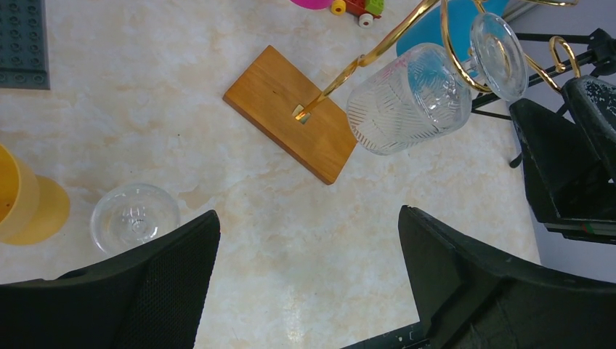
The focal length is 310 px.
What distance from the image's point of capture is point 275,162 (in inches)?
19.03

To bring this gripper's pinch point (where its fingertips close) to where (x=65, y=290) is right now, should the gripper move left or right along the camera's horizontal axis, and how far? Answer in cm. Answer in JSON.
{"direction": "left", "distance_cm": 4.4}

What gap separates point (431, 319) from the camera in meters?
0.110

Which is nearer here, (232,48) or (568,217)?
(568,217)

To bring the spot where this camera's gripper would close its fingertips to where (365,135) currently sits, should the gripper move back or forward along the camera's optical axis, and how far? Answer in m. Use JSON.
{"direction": "forward", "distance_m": 0.103}

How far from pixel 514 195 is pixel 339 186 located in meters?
0.498

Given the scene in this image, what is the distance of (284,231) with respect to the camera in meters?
0.469

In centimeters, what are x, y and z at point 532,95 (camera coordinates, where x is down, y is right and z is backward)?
(-20.6, 57.2, -81.1)

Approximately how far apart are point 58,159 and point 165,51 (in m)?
0.195

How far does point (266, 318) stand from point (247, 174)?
0.204 metres

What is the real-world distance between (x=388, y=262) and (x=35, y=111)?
1.771 ft

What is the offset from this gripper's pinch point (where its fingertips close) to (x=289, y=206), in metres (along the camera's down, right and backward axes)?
(0.030, -0.036, -0.332)

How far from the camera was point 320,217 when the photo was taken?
50.2 centimetres

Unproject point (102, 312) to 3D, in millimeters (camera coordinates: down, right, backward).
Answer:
(28, -43, -64)

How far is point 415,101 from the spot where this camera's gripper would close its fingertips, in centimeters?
11.6

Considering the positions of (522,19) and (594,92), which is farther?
(522,19)

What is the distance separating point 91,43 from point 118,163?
15.9 centimetres

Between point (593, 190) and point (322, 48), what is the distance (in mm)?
469

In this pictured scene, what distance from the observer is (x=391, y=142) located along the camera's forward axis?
24.5 centimetres

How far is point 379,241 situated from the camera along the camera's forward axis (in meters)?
0.545

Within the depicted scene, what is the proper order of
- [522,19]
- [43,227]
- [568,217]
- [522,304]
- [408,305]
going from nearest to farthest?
[522,304], [568,217], [43,227], [408,305], [522,19]

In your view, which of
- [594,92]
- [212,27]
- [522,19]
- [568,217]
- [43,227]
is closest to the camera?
[594,92]

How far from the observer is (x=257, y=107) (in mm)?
465

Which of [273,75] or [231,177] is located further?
[273,75]

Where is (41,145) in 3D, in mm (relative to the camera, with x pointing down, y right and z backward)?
(-34, -310, -355)

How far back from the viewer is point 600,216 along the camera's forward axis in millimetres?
180

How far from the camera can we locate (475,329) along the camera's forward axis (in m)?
0.081
